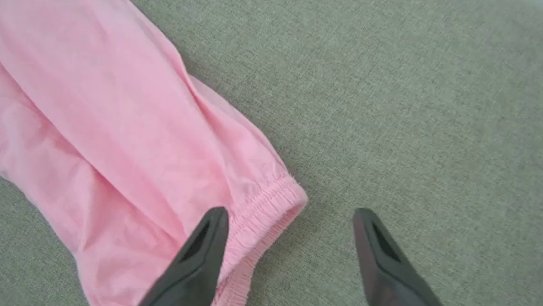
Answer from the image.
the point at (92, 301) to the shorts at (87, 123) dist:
0.11 meters
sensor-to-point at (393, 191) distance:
0.21 meters
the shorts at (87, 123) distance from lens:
0.22 meters
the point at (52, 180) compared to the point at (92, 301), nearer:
the point at (92, 301)
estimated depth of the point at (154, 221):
0.20 meters
